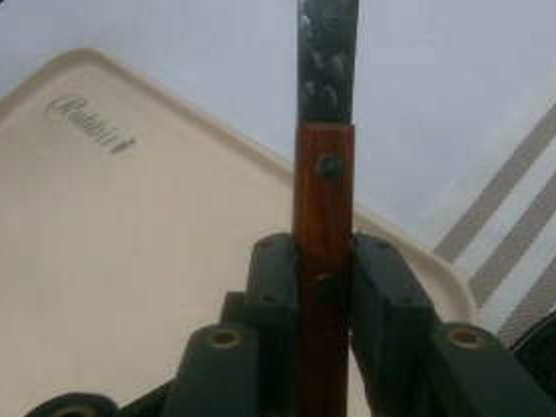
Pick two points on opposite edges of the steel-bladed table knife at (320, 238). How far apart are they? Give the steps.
Physical span ~ 1.1 cm
Edge pixels: (293, 238), (349, 240)
Span in the image = sqrt((349 - 293)**2 + (240 - 238)**2) = 56 px
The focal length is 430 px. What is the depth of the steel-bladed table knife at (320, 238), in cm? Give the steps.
Depth = focal length * physical span / span in the image = 430 * 1.1 / 56 = 8.4 cm
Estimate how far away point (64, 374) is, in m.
0.225
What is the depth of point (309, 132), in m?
0.078
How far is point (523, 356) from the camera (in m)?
0.163
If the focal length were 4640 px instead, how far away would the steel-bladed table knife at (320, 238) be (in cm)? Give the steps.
Depth = focal length * physical span / span in the image = 4640 * 1.1 / 56 = 91.1 cm
